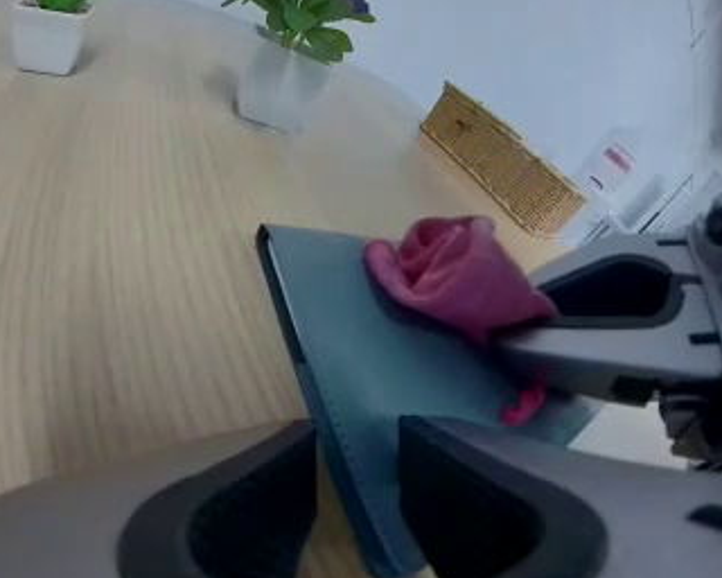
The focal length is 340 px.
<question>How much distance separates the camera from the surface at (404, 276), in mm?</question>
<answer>171 millimetres</answer>
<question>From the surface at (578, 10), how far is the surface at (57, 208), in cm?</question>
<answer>169.1 centimetres</answer>
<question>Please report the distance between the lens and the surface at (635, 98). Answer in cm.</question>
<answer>162.6 centimetres</answer>
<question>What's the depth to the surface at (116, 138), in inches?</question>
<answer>6.3 inches</answer>
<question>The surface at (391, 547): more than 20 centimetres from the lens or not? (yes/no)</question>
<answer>no</answer>
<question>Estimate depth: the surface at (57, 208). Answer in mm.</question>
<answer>114 millimetres</answer>
